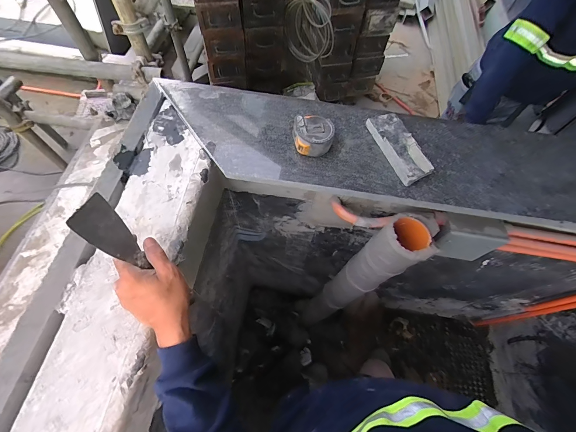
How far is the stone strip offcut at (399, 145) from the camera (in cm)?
51.0
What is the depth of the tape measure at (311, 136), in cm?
49.7
